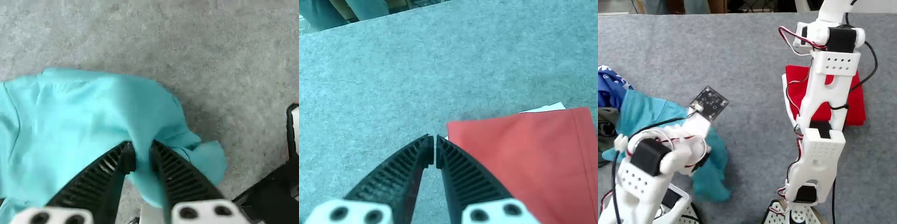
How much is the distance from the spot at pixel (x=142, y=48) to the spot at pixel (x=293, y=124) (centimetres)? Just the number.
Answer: 18.8
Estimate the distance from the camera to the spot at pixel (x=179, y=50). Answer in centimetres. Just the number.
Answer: 24.4
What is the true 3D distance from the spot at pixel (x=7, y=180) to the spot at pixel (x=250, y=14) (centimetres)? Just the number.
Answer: 33.4
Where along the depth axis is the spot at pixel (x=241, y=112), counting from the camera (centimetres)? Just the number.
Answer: 24.2
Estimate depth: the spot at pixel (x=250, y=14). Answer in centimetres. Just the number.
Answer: 23.7
